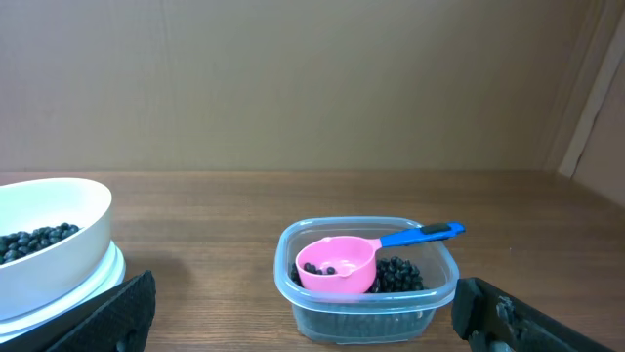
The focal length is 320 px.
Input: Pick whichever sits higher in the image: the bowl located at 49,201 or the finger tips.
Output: the bowl located at 49,201
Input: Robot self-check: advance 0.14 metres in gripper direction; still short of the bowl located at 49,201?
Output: yes
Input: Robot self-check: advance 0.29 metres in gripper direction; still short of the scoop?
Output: no
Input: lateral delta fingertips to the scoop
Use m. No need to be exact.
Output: right: 0.03 metres
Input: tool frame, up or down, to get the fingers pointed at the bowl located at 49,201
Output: down
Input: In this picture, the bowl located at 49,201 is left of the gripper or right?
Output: left
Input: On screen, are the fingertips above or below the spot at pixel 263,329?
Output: above
